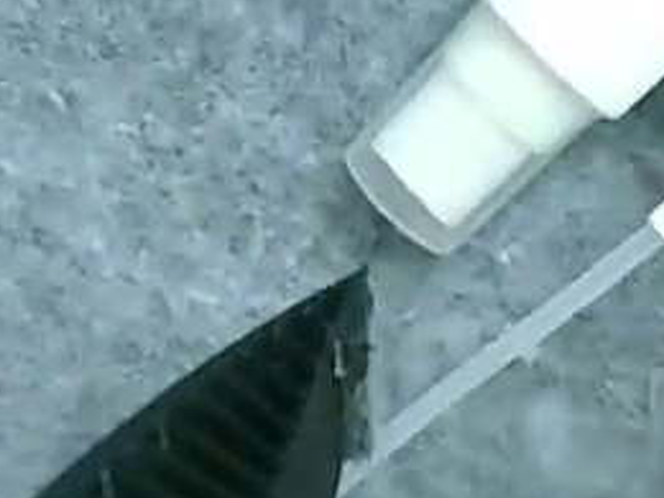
Q: Which one is closer up, the spot at pixel (471, 37) or the spot at pixel (223, 197)?
A: The spot at pixel (471, 37).
Q: What's the distance from my viewpoint to the spot at pixel (62, 151) in centimeters?
A: 15.0 centimetres.
Q: Find the depth of the spot at pixel (504, 154). Report lengths in centimeters.
A: 12.8 centimetres.
Q: I want to know how far the spot at pixel (471, 37) is from the spot at pixel (223, 197). Report lengths in centimeters.
A: 4.1 centimetres.
Q: how far is it the spot at pixel (88, 52) to the spot at pixel (626, 164)
Report lengths in centimeters.
A: 6.9 centimetres.
Q: Please tell me the depth of the spot at pixel (626, 164) as seen from the camera. Report lengths in centimeters.
A: 14.0 centimetres.
